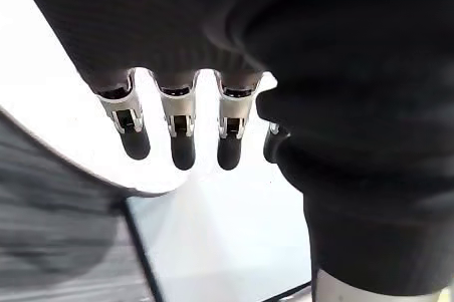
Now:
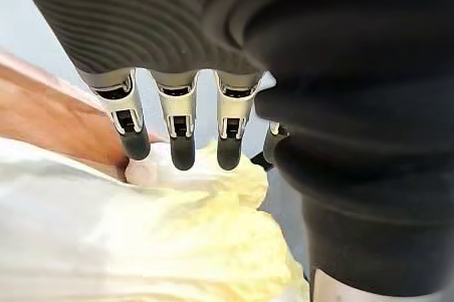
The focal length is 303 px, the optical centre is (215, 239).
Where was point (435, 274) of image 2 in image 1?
on the gripper
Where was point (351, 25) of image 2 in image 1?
on the gripper
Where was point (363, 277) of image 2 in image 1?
on the gripper
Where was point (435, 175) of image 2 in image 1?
on the gripper
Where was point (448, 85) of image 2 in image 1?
on the gripper
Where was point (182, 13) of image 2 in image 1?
on the gripper
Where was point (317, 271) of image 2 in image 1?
on the gripper
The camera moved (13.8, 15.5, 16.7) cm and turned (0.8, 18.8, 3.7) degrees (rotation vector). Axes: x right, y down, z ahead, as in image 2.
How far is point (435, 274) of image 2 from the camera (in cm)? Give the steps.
In image 1: it moves with the camera, so can't triangulate
Depth by eye: about 6.0 cm
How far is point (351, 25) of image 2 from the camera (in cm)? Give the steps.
In image 1: it moves with the camera, so can't triangulate
Depth by eye: about 4.3 cm
